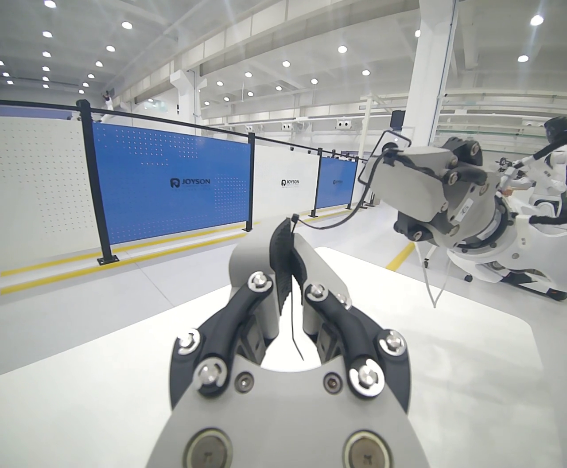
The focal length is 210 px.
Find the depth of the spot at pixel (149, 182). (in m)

1.68m.

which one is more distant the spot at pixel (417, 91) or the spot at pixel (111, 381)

The spot at pixel (417, 91).

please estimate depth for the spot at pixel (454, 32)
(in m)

3.32m.

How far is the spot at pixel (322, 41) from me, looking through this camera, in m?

4.46m.

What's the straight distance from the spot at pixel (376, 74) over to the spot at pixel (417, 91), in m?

1.53m.

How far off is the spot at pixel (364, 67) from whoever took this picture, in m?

4.73m.

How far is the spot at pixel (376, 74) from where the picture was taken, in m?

4.80m.

